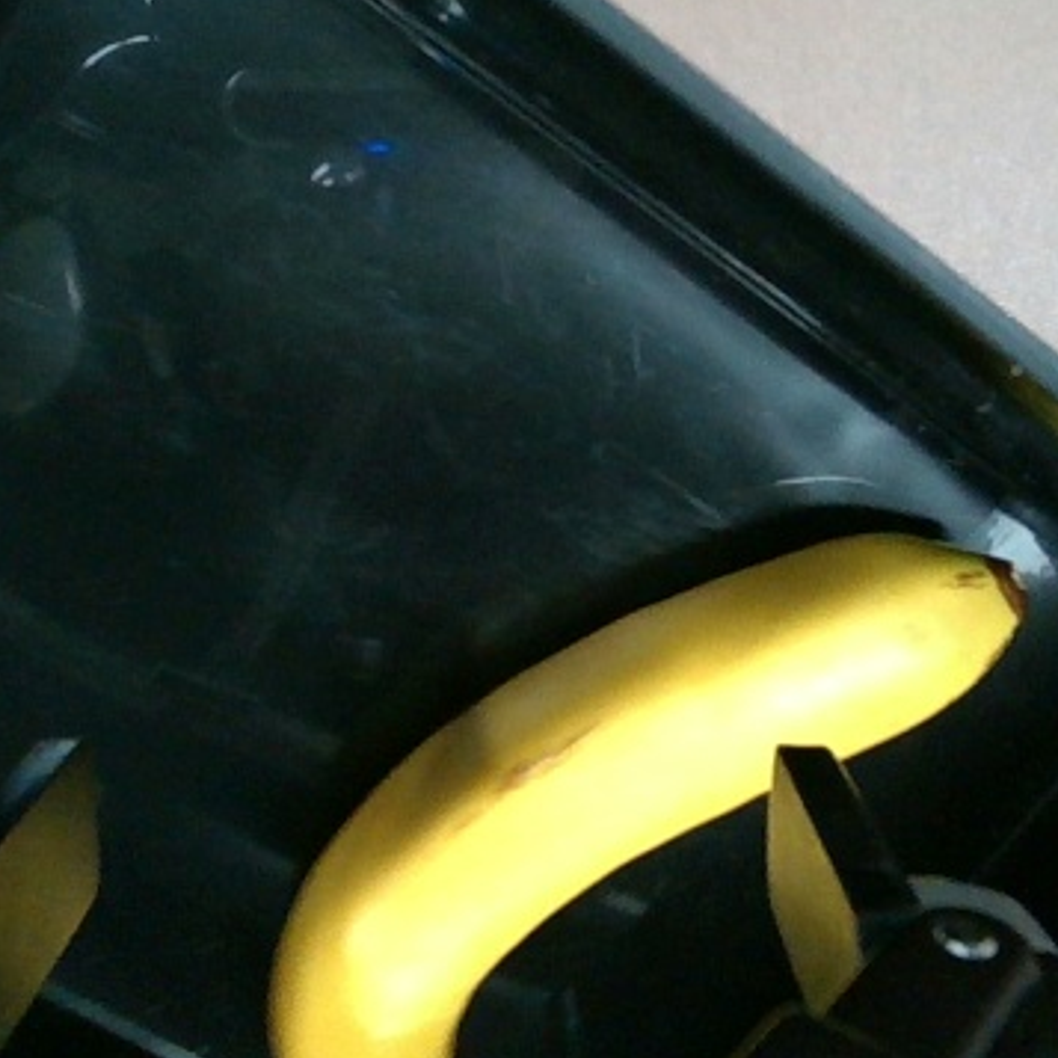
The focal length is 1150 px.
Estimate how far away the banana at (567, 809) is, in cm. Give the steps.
Real size ~ 15.8 cm
Opposite edges: (271, 1027), (931, 543)
Size in the image = sqrt((931 - 271)**2 + (1027 - 543)**2) = 818 px
Distance = focal length * real size / size in the image = 1150 * 15.8 / 818 = 22.2 cm
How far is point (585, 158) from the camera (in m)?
0.219
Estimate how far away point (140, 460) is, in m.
0.227
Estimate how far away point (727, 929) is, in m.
0.260
